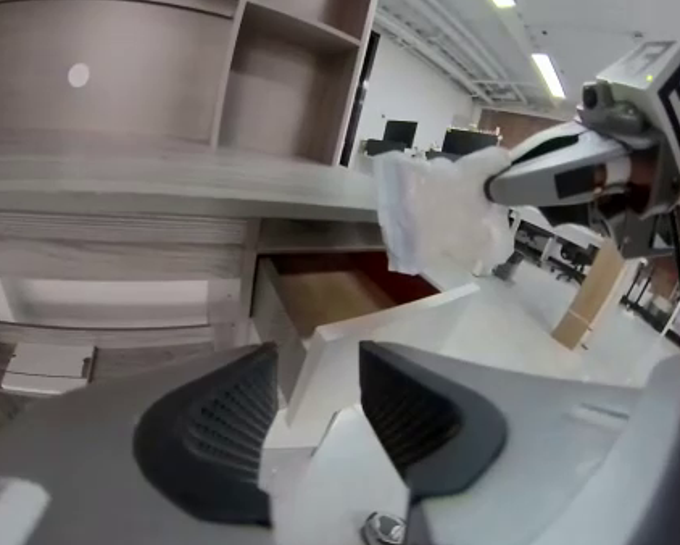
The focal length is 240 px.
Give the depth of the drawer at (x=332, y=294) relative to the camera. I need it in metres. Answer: 0.306 m
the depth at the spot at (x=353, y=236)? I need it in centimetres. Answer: 25.1 cm
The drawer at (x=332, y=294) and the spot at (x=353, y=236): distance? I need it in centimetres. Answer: 8.9 cm
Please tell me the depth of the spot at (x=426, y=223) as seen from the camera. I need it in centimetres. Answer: 18.2 cm
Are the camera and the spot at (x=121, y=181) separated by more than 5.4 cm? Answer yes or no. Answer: yes
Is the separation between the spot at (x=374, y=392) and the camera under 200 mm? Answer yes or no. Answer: yes
